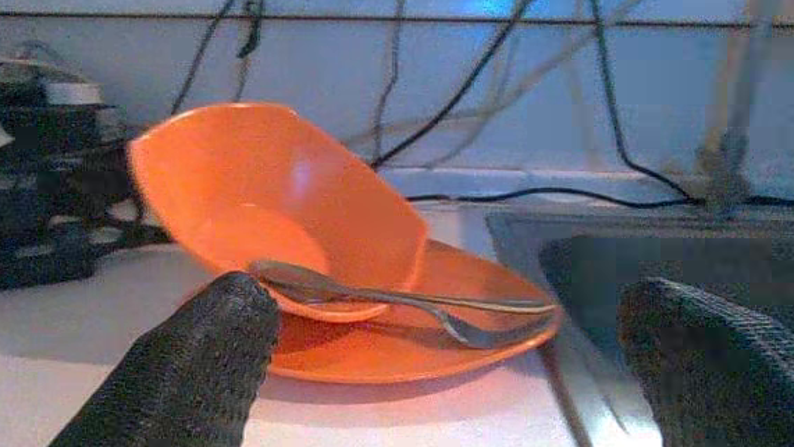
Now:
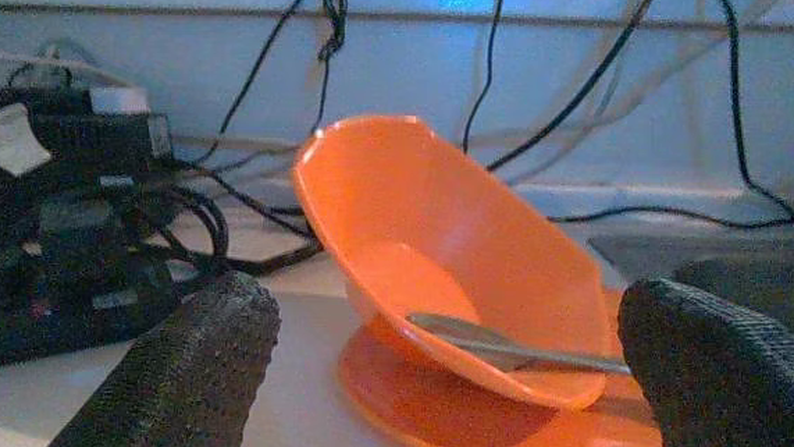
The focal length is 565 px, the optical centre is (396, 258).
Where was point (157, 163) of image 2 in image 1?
[105, 146]
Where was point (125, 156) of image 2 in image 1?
[77, 140]
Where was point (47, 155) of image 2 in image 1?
[10, 138]
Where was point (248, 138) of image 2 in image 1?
hidden
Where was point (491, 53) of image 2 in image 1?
[396, 49]
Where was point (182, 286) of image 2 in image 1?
[106, 245]
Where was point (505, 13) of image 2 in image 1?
[406, 13]
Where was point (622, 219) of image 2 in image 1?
[530, 199]
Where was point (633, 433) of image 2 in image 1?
[400, 348]
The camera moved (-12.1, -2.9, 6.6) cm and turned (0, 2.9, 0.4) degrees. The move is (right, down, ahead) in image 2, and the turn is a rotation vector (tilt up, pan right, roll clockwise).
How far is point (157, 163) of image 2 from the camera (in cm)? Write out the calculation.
In image 1: (105, 146)
Lens distortion: small
With the camera's turn undone = (105, 146) rotated by (0, -2.9, -0.4) degrees = (67, 145)
Disparity in x = 67 - 157 = -90 px
Pixels from centre = 67 - 396 = -329 px
Depth = (focal length * move right - pixels from centre * move ahead) / disparity = (565 * (-12.1) - (-329) * 6.6) / (-90) = (-6836.5 - (-2171.4)) / (-90) = -4665.1 / (-90) = 51.8 cm
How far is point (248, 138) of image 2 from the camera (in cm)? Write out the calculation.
In image 1: hidden, so can't triangulate
Depth by eye: about 57.0 cm
